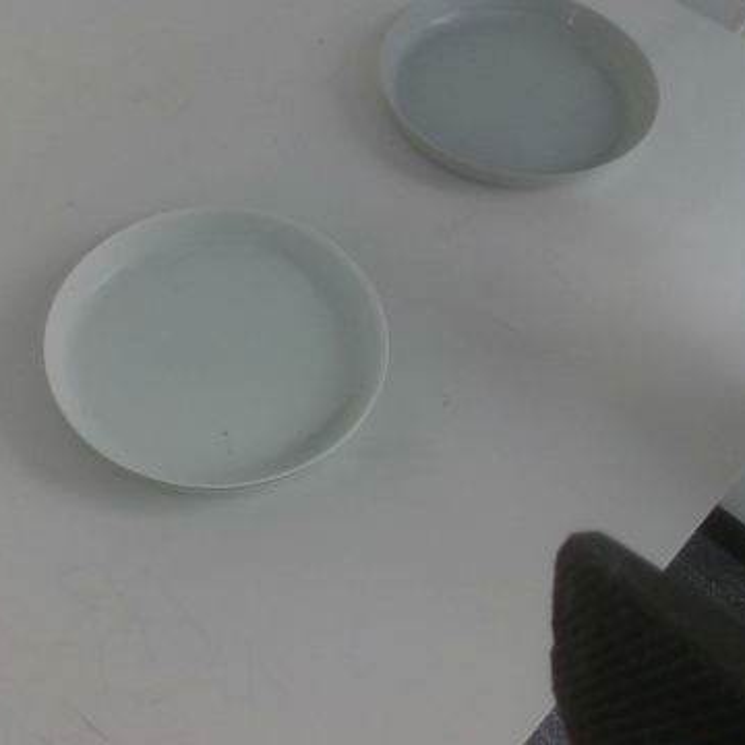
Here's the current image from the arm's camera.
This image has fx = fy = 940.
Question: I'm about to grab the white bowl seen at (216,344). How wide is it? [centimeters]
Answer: 18.7 cm or so.

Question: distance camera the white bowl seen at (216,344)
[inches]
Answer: That's 21.1 in.

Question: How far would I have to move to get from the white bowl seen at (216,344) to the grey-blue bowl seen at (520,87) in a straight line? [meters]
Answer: 0.308 m

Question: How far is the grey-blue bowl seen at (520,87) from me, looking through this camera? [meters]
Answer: 0.663 m, roughly.

